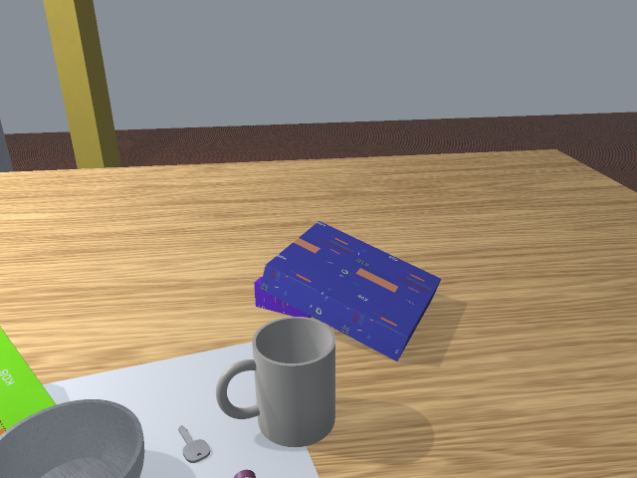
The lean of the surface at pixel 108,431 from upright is 22 degrees.
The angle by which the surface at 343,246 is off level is 16 degrees.
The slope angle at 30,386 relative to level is 23 degrees.
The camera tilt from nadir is 65 degrees.
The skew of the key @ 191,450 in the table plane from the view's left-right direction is 55 degrees.
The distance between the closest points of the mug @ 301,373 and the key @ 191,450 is 3 cm.
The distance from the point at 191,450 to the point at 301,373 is 13 cm.
